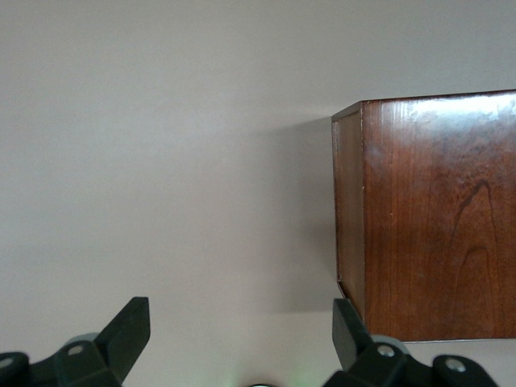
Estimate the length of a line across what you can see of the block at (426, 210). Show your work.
True size ≈ 33.8 cm
Opposite edges: (423, 97), (431, 339)
Apparent size = √((431 - 423)² + (339 - 97)²) = 242 px
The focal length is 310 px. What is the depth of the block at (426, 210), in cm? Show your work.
Depth = focal length × true size / apparent size = 310 × 33.8 / 242 = 43.3 cm
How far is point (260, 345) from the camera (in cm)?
68.9
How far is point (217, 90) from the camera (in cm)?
61.0
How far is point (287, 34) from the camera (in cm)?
58.8
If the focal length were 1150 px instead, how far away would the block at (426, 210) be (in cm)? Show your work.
Depth = focal length × true size / apparent size = 1150 × 33.8 / 242 = 160.6 cm
